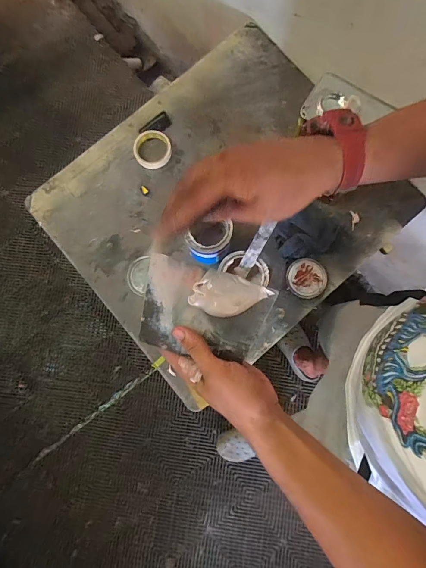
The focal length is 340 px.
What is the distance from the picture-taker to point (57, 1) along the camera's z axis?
1.705 meters

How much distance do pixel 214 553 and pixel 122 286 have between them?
1120 millimetres

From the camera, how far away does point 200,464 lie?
4.510ft

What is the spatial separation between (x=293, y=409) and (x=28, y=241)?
133.1cm

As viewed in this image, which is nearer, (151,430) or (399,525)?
(399,525)

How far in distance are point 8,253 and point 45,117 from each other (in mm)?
619

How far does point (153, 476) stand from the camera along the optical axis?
1331mm

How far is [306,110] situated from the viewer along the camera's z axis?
0.620m

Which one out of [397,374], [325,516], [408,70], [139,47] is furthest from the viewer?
[139,47]

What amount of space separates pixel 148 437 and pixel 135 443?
0.174 ft

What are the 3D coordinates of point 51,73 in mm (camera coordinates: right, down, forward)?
(-776, -1007, 1647)

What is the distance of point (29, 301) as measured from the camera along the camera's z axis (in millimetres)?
1474

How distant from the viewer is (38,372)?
1.416m

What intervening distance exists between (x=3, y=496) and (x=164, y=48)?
6.649 feet

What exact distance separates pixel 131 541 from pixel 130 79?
1991 mm

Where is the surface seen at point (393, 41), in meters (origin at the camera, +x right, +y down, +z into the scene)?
(0.334, -0.449, 0.635)

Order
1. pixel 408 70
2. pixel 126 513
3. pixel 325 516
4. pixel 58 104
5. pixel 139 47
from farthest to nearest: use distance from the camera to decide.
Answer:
pixel 139 47 > pixel 58 104 > pixel 126 513 > pixel 408 70 > pixel 325 516

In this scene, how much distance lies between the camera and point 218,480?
4.477 ft

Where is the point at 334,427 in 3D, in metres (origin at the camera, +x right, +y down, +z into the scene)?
(0.224, 0.263, 0.631)

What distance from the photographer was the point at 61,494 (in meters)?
1.344

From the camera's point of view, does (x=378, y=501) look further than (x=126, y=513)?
No

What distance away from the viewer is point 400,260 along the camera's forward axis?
1.142 metres

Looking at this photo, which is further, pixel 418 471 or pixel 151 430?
pixel 151 430
